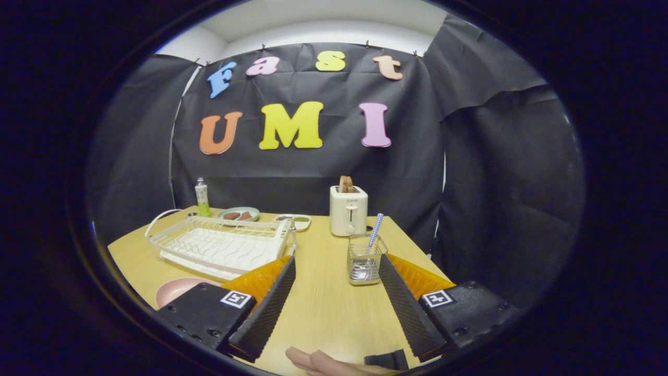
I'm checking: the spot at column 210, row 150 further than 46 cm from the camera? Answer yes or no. yes
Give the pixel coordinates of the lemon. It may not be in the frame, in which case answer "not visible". not visible
